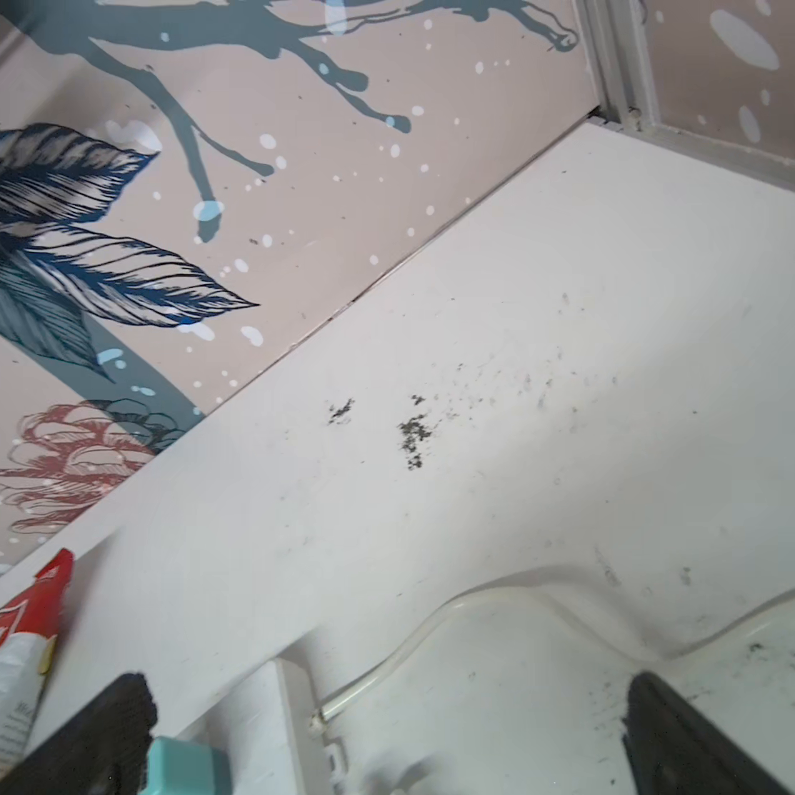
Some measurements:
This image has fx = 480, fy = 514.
* **TCP correction for the inserted teal plug at (183, 787):** Left: 0.092 m, then down: 0.154 m
* **forward reach from the fingertips to the inserted teal plug at (183, 787):** 0.066 m
